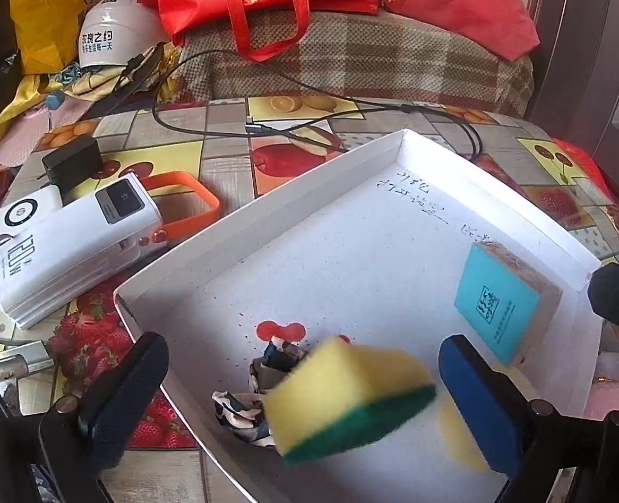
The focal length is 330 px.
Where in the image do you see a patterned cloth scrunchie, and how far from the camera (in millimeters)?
[255, 396], 138 millimeters

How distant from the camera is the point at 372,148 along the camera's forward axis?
285 mm

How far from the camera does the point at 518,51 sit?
452 millimetres

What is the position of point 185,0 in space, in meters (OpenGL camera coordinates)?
(-0.194, 0.397, -0.378)

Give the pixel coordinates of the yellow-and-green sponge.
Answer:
(350, 399)

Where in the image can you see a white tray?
(265, 226)

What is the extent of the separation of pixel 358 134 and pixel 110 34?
1.718 ft

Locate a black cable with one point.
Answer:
[308, 125]

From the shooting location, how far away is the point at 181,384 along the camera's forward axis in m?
0.167

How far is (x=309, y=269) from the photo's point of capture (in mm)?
231

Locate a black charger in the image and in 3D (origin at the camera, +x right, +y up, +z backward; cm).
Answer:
[66, 162], at (-25.7, 9.4, -26.8)

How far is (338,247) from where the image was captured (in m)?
0.248

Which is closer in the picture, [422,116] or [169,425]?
[169,425]

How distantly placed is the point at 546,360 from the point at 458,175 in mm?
190

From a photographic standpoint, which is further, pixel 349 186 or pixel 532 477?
pixel 349 186

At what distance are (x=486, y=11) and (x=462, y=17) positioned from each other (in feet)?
0.173

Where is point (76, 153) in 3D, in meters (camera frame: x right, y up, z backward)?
(-0.248, 0.105, -0.274)

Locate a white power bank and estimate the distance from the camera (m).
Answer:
[74,247], 0.185 m

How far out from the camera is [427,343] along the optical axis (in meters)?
0.198

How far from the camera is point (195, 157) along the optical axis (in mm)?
330

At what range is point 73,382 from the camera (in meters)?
0.160

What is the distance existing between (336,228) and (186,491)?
214 mm

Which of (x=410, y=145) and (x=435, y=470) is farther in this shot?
(x=410, y=145)
